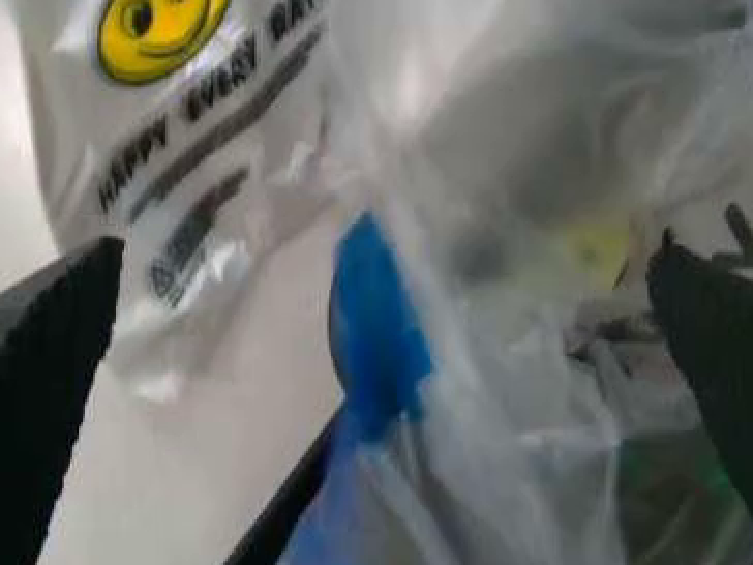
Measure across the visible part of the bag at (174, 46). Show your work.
Physical size ≈ 21.6 cm
Opposite edges: (29, 88), (325, 4)
Apparent size = √((325 − 29)² + (88 − 4)²) = 308 px
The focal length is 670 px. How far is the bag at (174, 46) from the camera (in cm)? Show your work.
Depth = focal length × physical size ÷ apparent size = 670 × 21.6 ÷ 308 = 47.0 cm
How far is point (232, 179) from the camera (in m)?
0.515
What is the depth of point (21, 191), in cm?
45.0
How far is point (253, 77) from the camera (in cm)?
49.7
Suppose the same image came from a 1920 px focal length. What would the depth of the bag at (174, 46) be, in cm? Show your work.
Depth = focal length × physical size ÷ apparent size = 1920 × 21.6 ÷ 308 = 134.6 cm
